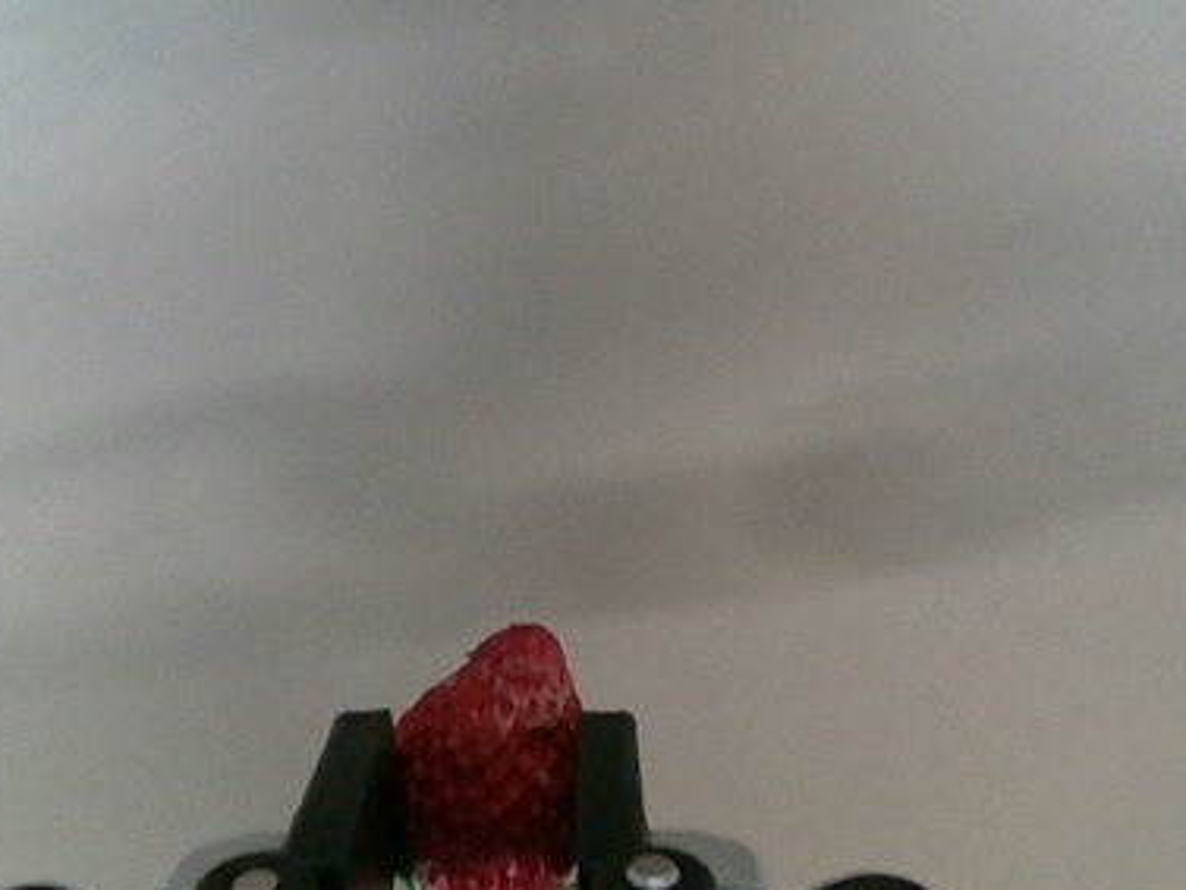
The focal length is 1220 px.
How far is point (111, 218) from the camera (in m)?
0.22
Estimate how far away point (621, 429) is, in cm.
21.3
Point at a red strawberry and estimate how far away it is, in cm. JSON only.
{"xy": [489, 737], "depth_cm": 14.7}
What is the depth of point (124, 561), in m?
0.25
